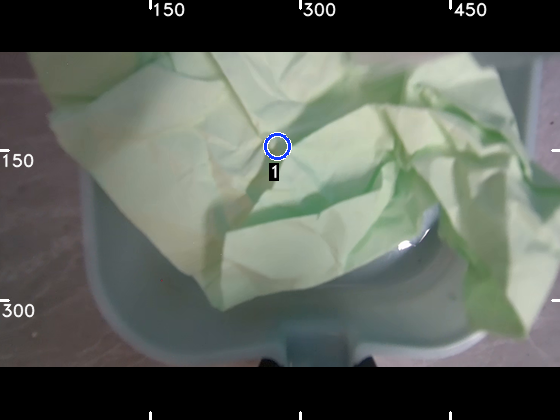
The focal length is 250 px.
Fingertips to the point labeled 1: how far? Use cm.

6.8

